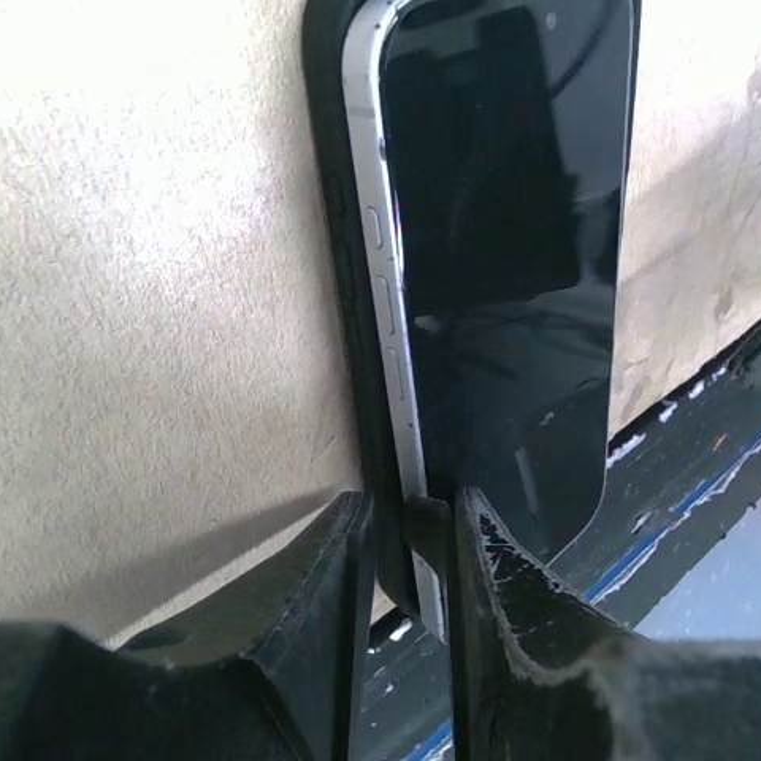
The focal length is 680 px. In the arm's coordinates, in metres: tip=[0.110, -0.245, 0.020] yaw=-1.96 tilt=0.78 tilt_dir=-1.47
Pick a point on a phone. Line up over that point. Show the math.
Phone: at (485, 83)
Spot straight below the gripper: (412, 502)
Error right in the image ≈ 0.015 m
Error up in the image ≈ 0.083 m
Image right, in the arm's axes = (cos(yaw), sin(yaw)) = (cos(-1.96), sin(-1.96)) = (-0.379, -0.925)
Image up, in the arm's axes = (-sin(yaw), cos(yaw)) = (0.925, -0.379)
Move = error right · image right + error up · image up = 0.015 · (-0.379, -0.925) + 0.083 · (0.925, -0.379) = (0.071, -0.045) m
Goal = tip + move = (0.110, -0.245) + (0.071, -0.045) = (0.181, -0.290) m
Length of the move = √(0.071² + (-0.045)²) = 0.084 m
Lined up before moving (within 0.02 m)? 0.084 ≥ 0.02, so no
